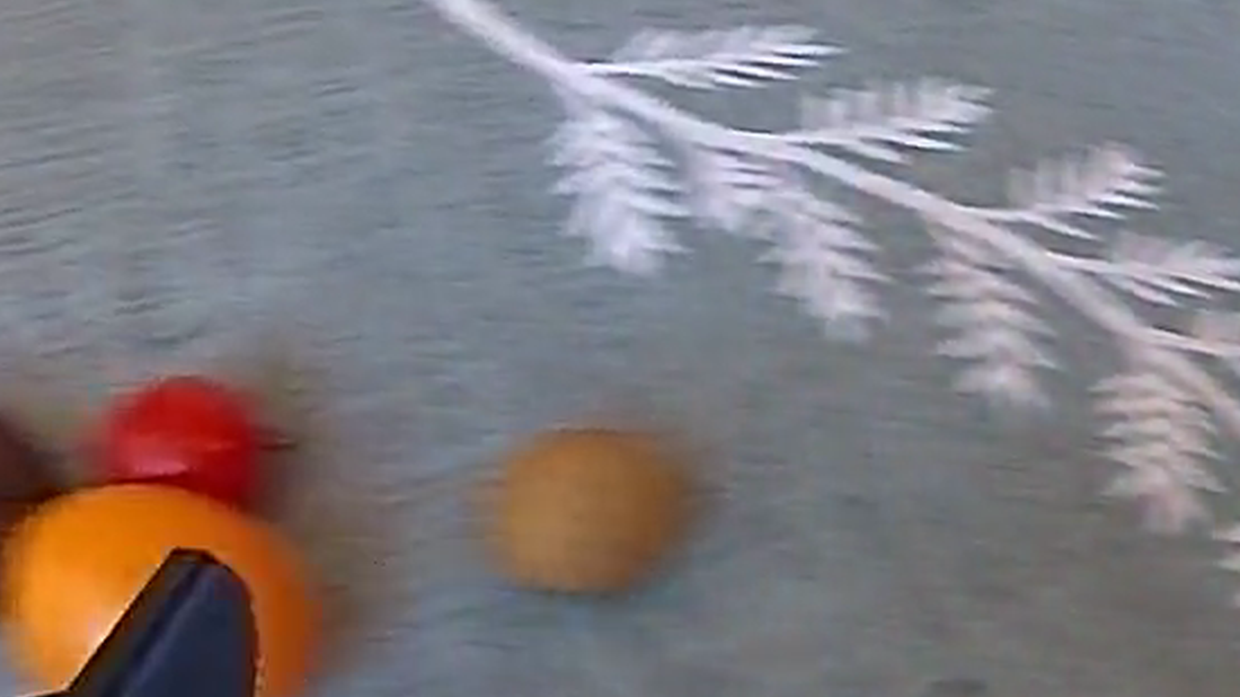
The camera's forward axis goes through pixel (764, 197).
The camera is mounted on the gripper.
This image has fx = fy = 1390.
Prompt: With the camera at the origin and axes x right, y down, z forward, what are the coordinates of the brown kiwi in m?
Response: (-0.026, 0.049, 0.199)

